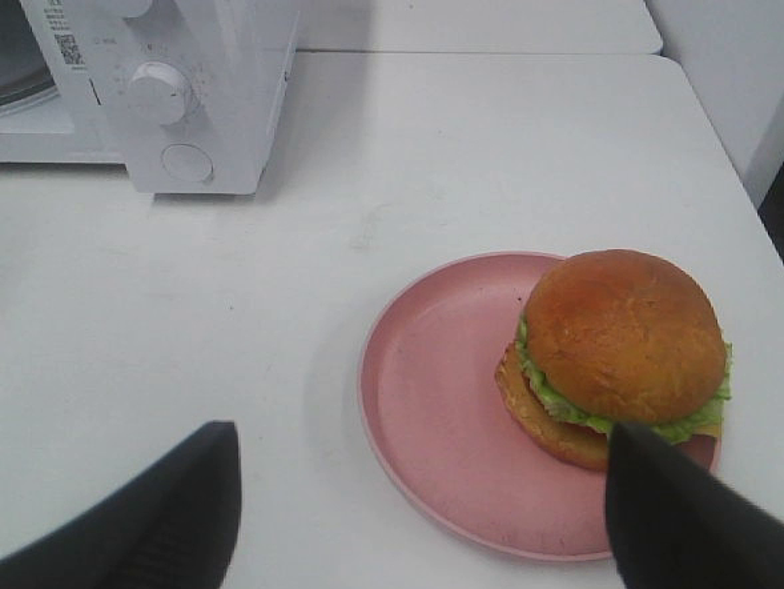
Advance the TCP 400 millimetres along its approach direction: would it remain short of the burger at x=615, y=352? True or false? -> False.
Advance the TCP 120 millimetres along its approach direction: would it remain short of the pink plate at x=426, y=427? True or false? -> True.
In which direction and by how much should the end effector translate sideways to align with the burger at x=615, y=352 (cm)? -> For the burger at x=615, y=352: 9.3 centimetres to the right.
